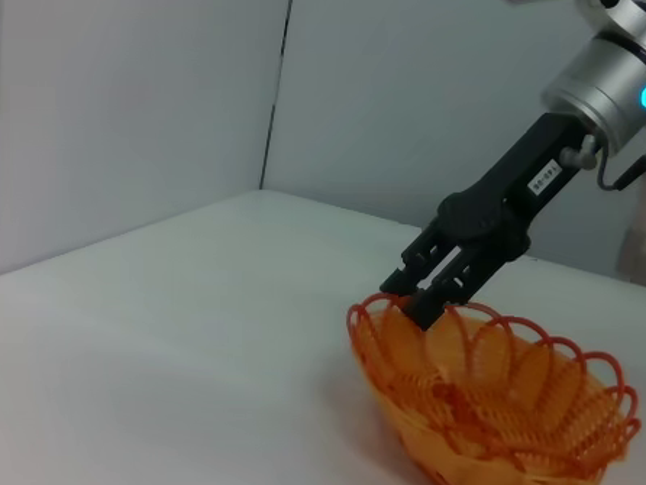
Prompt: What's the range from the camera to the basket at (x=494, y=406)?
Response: 49.4 cm

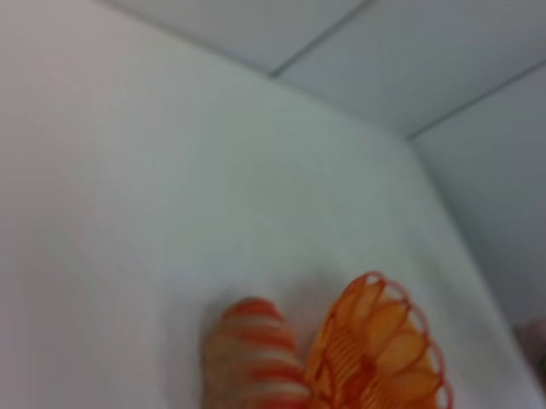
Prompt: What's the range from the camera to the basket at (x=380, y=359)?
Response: 40.5 cm

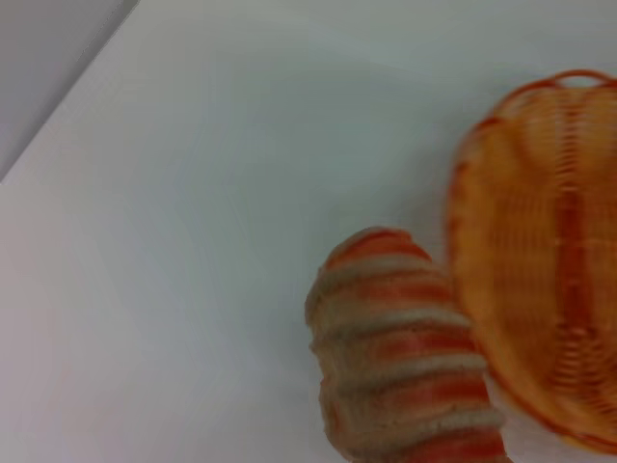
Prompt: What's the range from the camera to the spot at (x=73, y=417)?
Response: 30.8 cm

